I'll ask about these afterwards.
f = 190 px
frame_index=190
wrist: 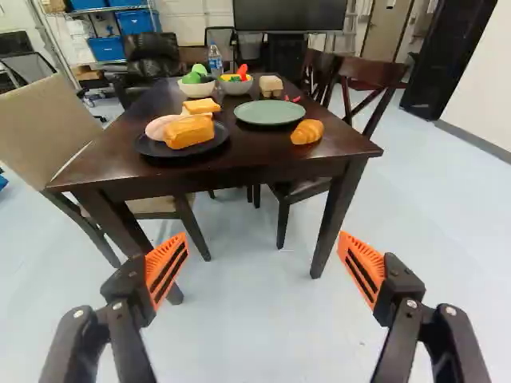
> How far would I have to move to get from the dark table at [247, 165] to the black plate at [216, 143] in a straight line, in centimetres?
Roughly 12.6 cm
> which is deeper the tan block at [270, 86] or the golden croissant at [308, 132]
The tan block
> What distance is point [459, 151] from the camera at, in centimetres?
Roughly 202.7 cm
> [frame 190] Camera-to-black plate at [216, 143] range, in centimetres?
Roughly 50.3 cm
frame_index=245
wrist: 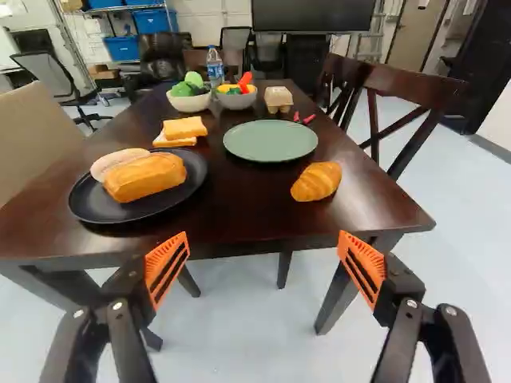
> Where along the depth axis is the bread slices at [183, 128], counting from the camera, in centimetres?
Roughly 52.5 cm
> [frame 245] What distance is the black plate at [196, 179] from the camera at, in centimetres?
Roughly 38.8 cm
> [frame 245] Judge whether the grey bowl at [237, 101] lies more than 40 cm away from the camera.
Yes
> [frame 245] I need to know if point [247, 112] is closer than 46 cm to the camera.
No
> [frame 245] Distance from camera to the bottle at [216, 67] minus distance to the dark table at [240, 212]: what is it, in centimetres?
Roughly 41.5 cm
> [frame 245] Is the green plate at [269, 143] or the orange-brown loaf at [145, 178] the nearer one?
The orange-brown loaf
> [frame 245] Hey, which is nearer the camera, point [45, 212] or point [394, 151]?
Point [45, 212]
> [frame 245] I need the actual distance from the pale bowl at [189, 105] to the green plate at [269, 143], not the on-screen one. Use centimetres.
Roughly 38.0 cm
